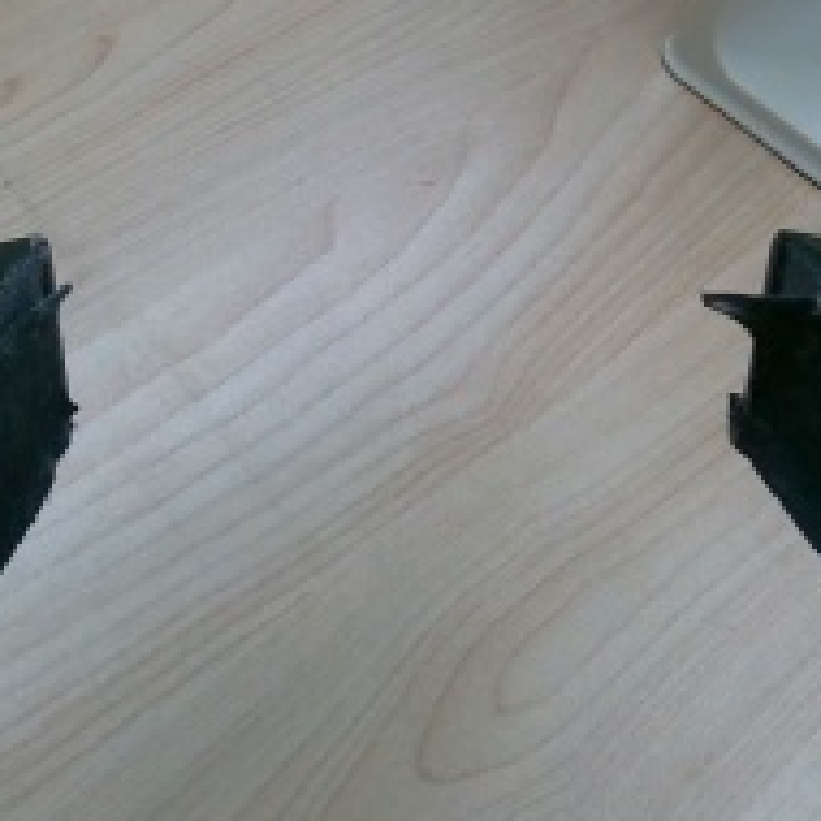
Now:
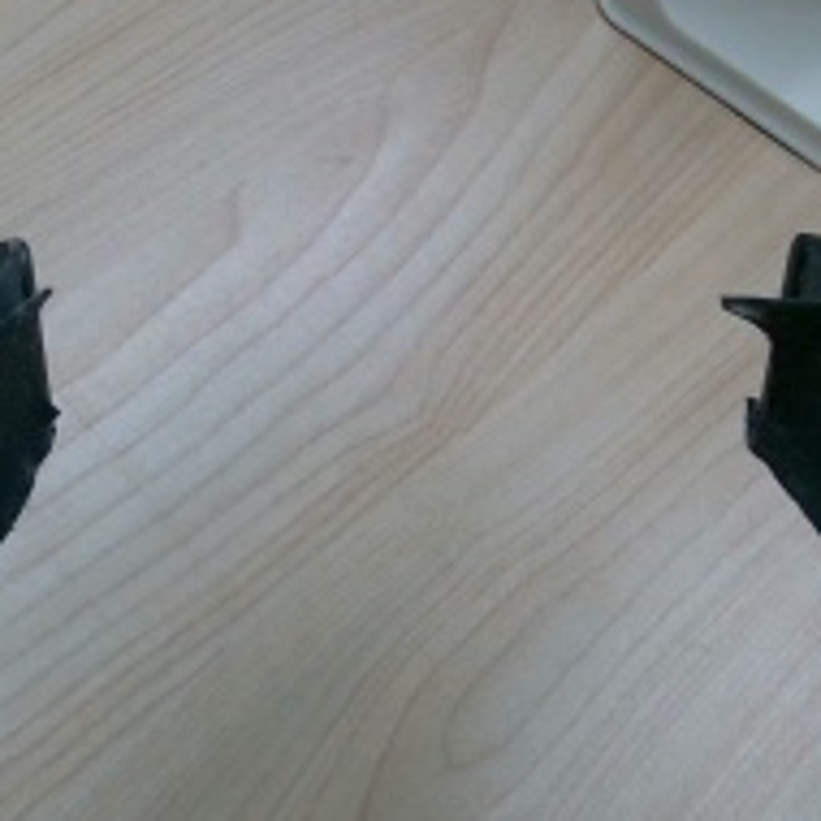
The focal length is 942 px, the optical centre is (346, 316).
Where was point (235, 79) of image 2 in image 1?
[333, 107]
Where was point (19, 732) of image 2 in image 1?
[128, 651]
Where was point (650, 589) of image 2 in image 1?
[686, 574]
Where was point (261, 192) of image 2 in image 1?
[353, 206]
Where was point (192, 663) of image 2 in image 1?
[279, 605]
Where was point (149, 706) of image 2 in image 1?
[240, 638]
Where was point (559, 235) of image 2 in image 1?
[618, 260]
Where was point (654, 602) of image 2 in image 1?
[689, 585]
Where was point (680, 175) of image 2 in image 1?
[730, 213]
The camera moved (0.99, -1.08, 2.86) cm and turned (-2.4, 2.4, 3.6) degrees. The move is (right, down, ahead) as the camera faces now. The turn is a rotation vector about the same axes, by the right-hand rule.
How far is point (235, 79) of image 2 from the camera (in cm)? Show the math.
In image 1: (333, 107)
Lens distortion: small
Without the rotation = (333, 107) rotated by (2.4, -2.4, -3.6) degrees = (279, 67)
Shift in x = 279 − 235 = 44 px
Pixels from centre = 279 − 346 = -67 px
Depth = (focal length × move right − pixels from centre × move ahead) ÷ shift = (942 × 0.99 − (-67) × 2.86) ÷ 44 = (932.58 − (-191.62)) ÷ 44 = 1124.2 ÷ 44 = 25.6 cm
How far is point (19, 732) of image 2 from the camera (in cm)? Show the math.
In image 1: (128, 651)
Lens distortion: small
Without the rotation = (128, 651) rotated by (2.4, -2.4, -3.6) degrees = (110, 624)
Shift in y = 624 − 732 = -108 px
Pixels from centre = 624 − 316 = 308 px
Depth = (focal length × move down − pixels from centre × move ahead) ÷ shift = (942 × (-1.08) − 308 × 2.86) ÷ (-108) = (-1017.36 − 880.88) ÷ (-108) = -1898.24 ÷ (-108) = 17.6 cm
